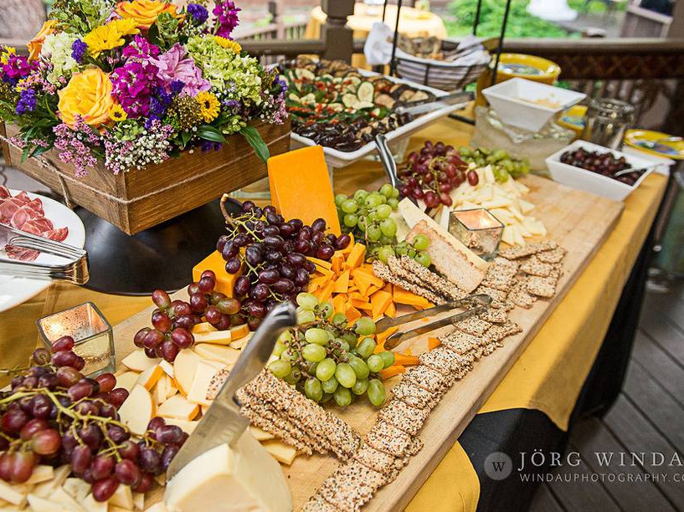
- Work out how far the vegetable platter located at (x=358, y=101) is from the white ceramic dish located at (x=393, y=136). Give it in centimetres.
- 14 cm.
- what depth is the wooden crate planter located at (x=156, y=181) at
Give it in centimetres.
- 83 cm.
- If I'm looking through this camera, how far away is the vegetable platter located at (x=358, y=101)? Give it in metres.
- 1.25 m.
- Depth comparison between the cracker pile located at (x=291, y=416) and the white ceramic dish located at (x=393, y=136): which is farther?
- The white ceramic dish.
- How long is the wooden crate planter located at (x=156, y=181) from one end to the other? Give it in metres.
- 0.34 m.
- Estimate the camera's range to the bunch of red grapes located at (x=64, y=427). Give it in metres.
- 0.59 m.
